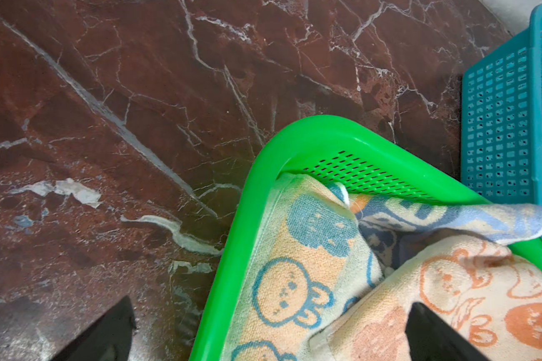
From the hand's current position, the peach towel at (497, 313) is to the right.
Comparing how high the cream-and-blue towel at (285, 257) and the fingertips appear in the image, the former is higher.
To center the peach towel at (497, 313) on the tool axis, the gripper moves 23.1 cm right and 16.6 cm down.
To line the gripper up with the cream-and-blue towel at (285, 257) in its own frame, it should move 1.6 cm right and 7.8 cm down.
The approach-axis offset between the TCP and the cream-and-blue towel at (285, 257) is 10.7 cm.
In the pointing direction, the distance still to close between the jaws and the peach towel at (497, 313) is 12.3 cm.
